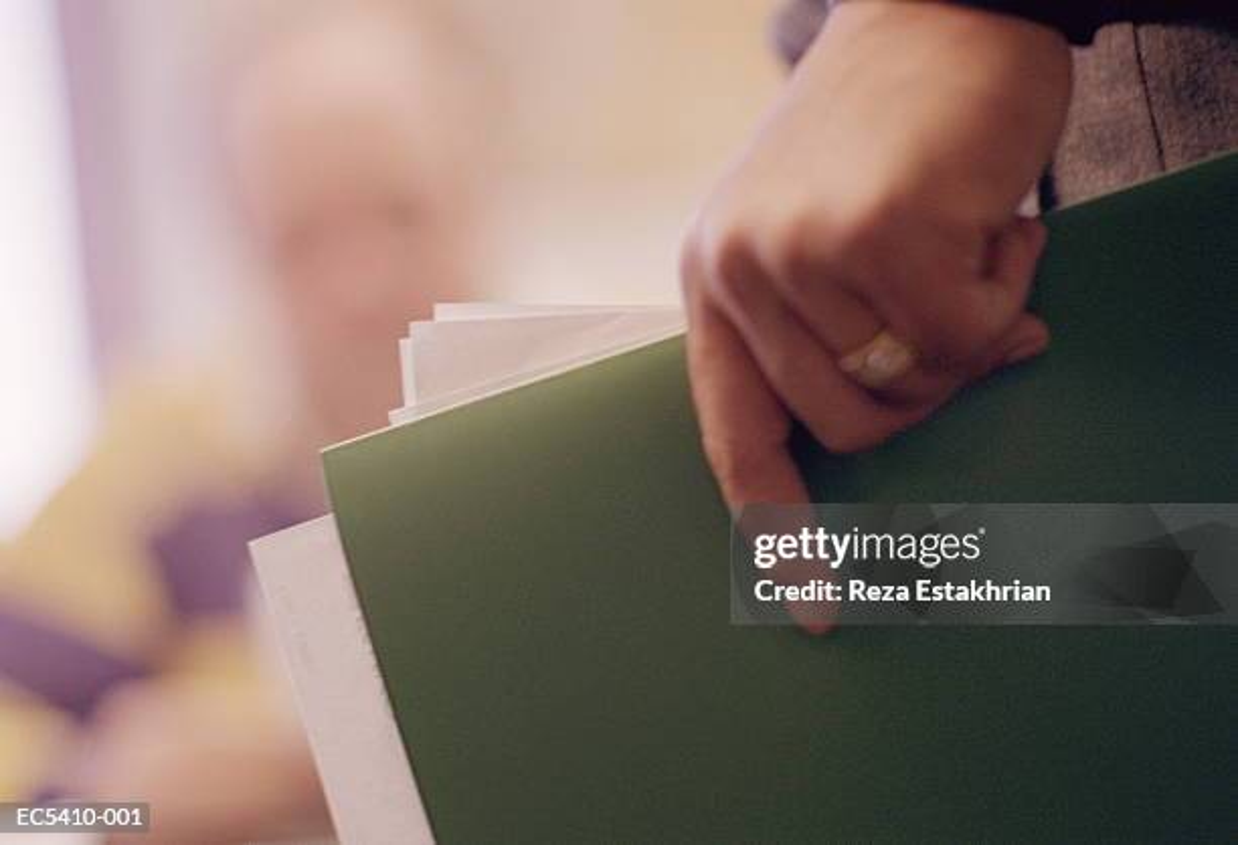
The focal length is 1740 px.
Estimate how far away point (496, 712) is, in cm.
51.1
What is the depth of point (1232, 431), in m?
0.498
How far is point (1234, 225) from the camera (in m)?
0.486
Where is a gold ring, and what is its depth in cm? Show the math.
Position in the image: (878, 360)
Edge pixels: (842, 370), (913, 352)
Size in pixels = sqrt((913 - 842)^2 + (370 - 352)^2) = 73 px
True size ≈ 1.9 cm
Distance = focal length * true size / size in pixels = 1740 * 1.9 / 73 = 45.3 cm
